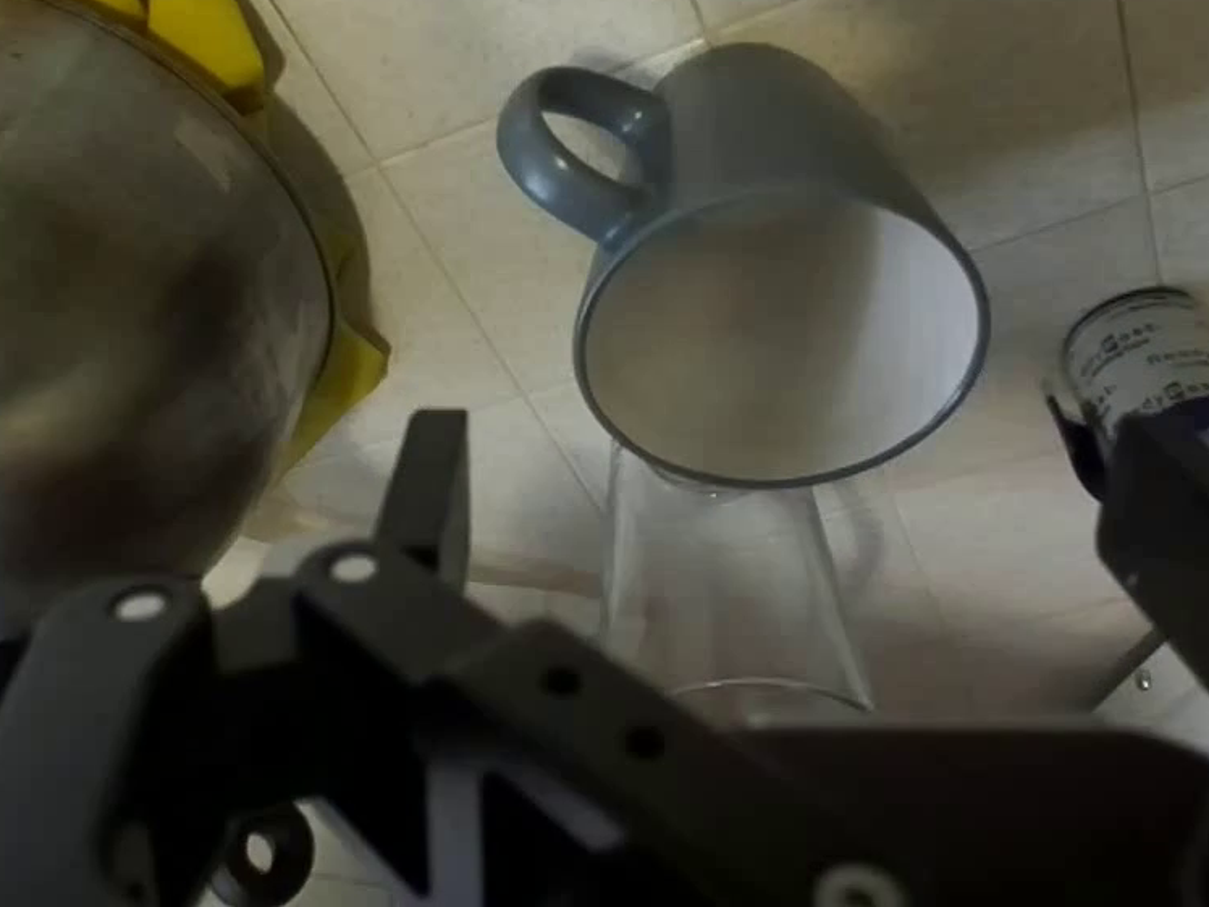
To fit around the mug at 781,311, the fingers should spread 81 mm.
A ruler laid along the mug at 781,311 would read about 121 mm.
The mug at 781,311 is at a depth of 294 mm.
